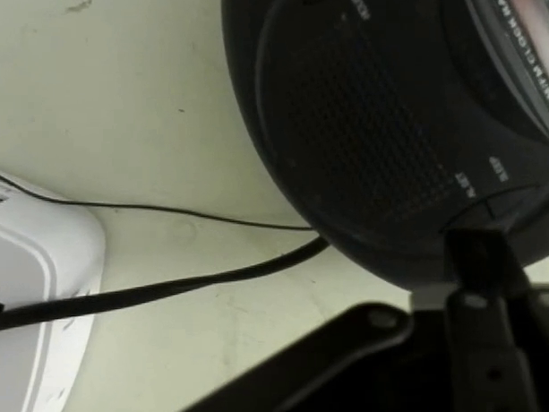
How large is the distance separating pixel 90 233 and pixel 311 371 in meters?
0.166

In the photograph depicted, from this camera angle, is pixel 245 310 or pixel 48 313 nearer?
pixel 48 313

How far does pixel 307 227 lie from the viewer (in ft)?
0.819

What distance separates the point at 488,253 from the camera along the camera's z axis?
0.479 ft

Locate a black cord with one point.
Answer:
(142, 296)

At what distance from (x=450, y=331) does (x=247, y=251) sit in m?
0.151

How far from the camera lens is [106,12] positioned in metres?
0.241

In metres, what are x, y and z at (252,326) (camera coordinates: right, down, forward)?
(-0.008, 0.048, 0.269)

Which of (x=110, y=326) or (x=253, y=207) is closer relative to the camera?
(x=253, y=207)

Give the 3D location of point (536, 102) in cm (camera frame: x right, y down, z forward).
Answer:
(7.5, -3.0, 17.9)

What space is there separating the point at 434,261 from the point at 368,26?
0.074 meters

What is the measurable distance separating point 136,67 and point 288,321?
0.113 meters

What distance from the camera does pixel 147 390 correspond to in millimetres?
286

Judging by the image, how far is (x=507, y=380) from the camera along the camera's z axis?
0.093 metres

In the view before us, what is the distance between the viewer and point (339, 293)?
25.8 cm

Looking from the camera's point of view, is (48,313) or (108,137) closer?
(48,313)

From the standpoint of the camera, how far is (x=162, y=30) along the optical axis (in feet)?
0.785

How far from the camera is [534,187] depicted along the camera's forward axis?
18.6 cm
